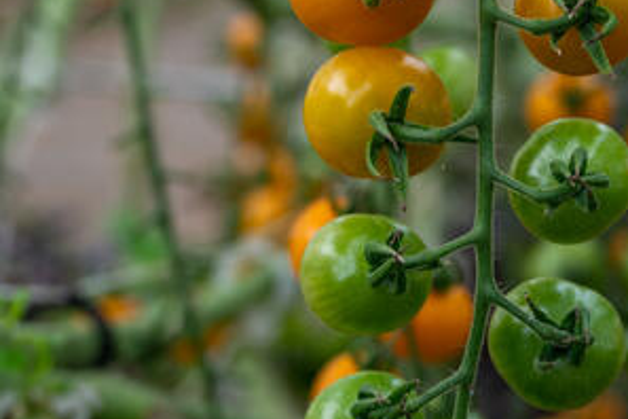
distance from camera to the unripe green tomato seen at (352, 276) - 33.3 centimetres
distance camera to the green tomato seen at (552, 360) - 33.6 centimetres
the point at (610, 185) depth value - 33.9 centimetres
camera range to the point at (358, 411) - 33.2 centimetres
the point at (381, 39) depth (from camera) - 34.6 centimetres
